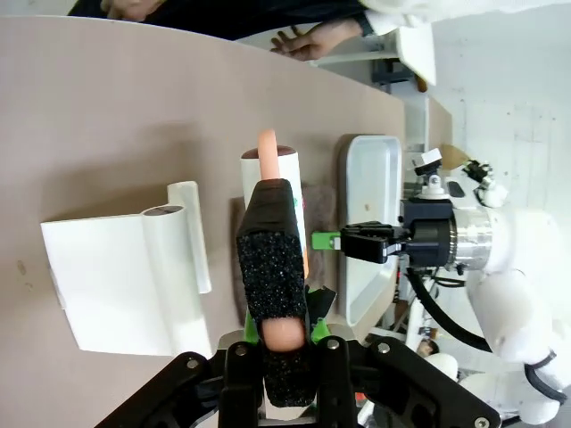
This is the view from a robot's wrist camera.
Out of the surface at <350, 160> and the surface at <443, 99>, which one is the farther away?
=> the surface at <443, 99>
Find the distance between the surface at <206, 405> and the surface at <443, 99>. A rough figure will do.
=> roughly 3.7 metres
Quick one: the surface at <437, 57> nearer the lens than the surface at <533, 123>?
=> no
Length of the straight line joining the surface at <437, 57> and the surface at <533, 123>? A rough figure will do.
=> roughly 1.3 metres
